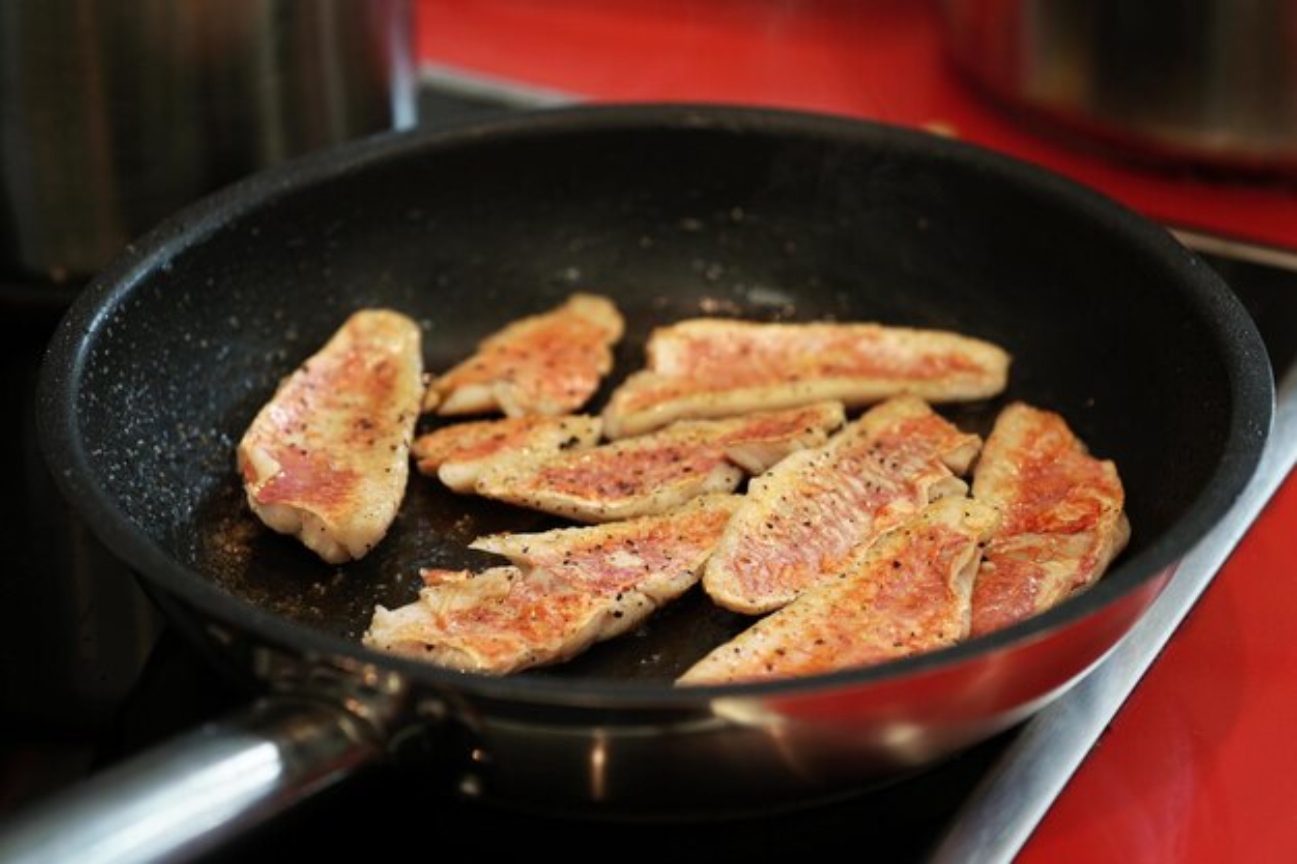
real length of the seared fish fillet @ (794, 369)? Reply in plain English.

The object referred to as the seared fish fillet @ (794, 369) is roughly 3.9 in long.

